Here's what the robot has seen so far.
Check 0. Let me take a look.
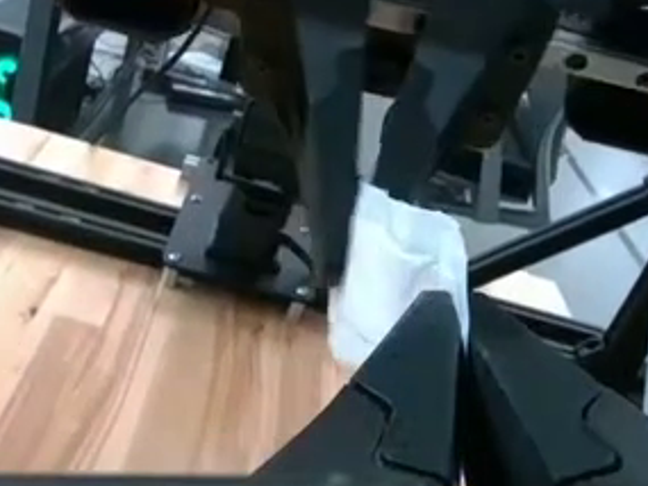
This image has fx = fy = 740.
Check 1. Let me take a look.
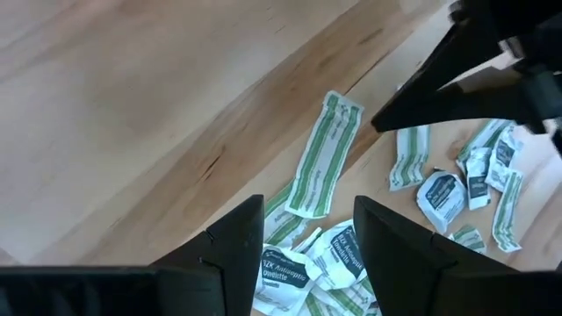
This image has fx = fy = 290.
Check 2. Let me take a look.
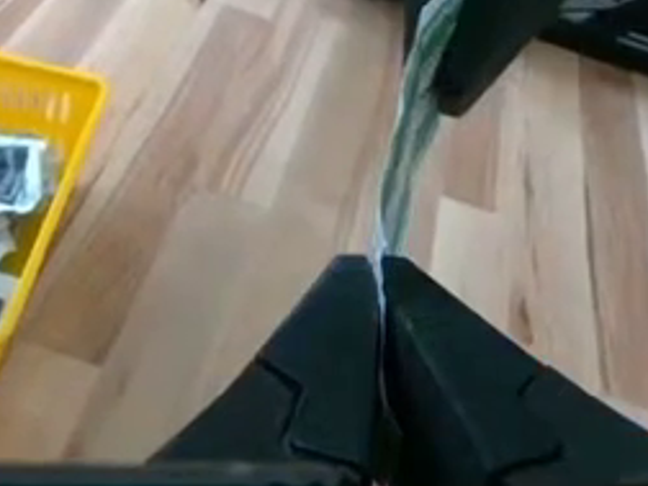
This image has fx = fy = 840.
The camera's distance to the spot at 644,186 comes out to 53 cm.
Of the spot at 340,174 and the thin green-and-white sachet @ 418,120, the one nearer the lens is the thin green-and-white sachet @ 418,120.
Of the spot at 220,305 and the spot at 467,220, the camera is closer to the spot at 220,305.
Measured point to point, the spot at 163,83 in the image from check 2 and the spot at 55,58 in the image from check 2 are 6 cm apart.
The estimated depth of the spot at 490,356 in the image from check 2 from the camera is 8 cm.
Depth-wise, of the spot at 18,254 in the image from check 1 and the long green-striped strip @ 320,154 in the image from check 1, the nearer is the spot at 18,254 in the image from check 1.
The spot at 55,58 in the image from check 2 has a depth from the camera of 47 cm.
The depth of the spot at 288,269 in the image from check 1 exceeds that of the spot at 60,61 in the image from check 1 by 5 cm.
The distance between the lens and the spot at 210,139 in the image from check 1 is 16 cm.
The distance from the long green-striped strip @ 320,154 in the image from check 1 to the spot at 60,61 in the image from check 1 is 15 cm.
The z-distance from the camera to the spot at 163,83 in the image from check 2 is 48 cm.
